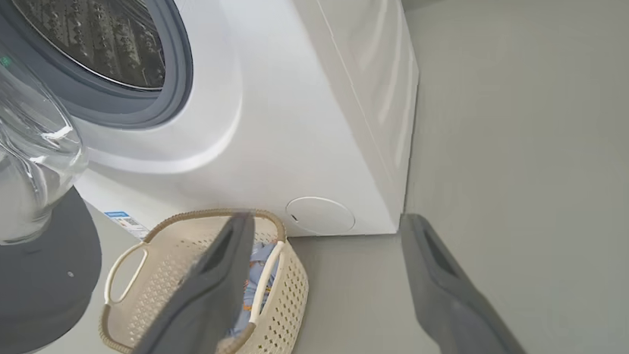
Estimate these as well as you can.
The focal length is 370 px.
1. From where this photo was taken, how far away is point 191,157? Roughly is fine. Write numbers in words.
Five hundred sixty-six millimetres.
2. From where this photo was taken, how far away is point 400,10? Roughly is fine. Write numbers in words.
Seven hundred twenty-nine millimetres.
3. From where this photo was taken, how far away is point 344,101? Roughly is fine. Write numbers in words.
Four hundred twenty-six millimetres.
